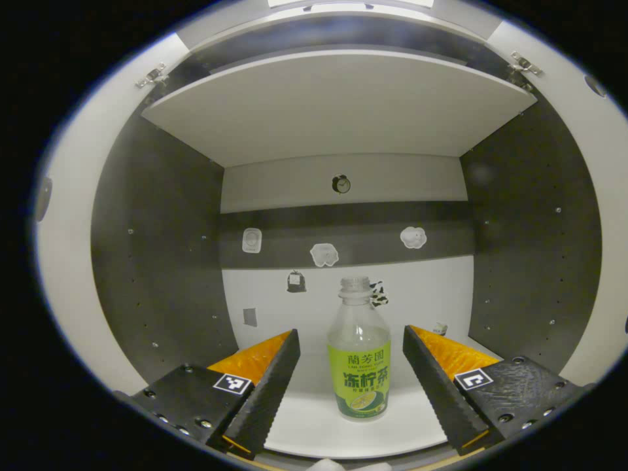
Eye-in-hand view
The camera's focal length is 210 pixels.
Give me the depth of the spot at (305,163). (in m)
About 0.355 m
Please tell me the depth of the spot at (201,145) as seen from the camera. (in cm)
About 27.7 cm
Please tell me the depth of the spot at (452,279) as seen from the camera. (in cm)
About 30.8 cm
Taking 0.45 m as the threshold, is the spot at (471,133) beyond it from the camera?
No
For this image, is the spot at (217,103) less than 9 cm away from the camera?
No
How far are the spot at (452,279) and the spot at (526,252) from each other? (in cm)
About 16.0 cm
